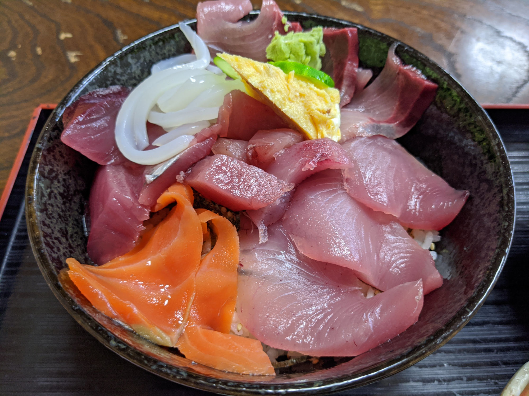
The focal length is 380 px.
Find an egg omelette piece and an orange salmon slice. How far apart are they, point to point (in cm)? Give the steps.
Egg omelette piece: at (292, 97), depth ≈ 14.1 cm
Orange salmon slice: at (150, 275), depth ≈ 12.5 cm
Gap across the image ≈ 7.9 cm
Depth gap = 14.1 − 12.5 = 1.6 cm
Distance = √(gap across the image² + depth gap²) = √(7.9² + 1.6²) = 8.1 cm
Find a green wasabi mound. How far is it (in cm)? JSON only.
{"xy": [298, 47], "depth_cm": 15.8}
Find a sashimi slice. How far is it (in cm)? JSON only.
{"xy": [316, 302], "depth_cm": 12.1}
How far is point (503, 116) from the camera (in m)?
0.186
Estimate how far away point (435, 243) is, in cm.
15.1
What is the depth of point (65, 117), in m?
0.144
